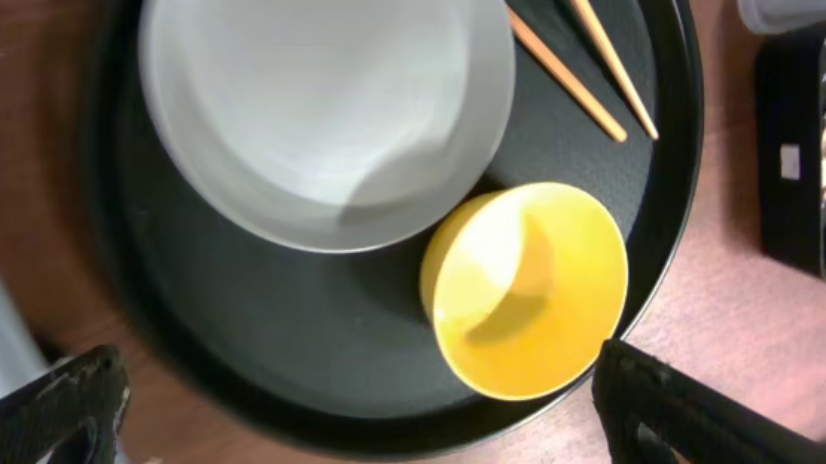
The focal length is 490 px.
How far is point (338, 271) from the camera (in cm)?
27.3
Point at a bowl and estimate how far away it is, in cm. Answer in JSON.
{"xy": [328, 49], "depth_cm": 25.3}
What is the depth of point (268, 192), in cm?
25.1
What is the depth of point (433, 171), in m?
0.276
